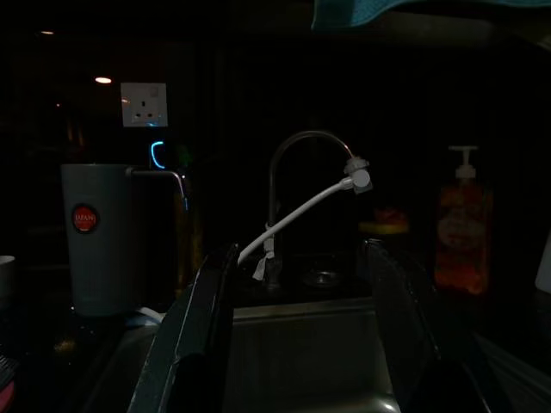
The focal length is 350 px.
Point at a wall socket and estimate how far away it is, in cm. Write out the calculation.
Position in the image: (142, 99)
Opposite edges: (121, 104), (166, 104)
Size in pixels = 166 - 121 = 45 px
True size: about 8.2 cm
Distance from the camera = focal length * true size / size in pixels = 350 * 8.2 / 45 = 63.8 cm
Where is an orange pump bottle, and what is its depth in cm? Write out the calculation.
Position in the image: (461, 268)
Opposite edges: (461, 289), (467, 146)
Size in pixels = sqrt((467 - 461)^2 + (289 - 146)^2) = 143 px
True size: about 26.4 cm
Distance from the camera = focal length * true size / size in pixels = 350 * 26.4 / 143 = 64.6 cm
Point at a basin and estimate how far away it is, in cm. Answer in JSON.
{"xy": [320, 340], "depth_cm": 62.8}
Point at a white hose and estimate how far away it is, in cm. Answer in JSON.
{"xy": [345, 184], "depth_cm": 57.8}
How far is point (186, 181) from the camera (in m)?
0.513
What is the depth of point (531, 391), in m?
0.417
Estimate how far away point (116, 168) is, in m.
0.536
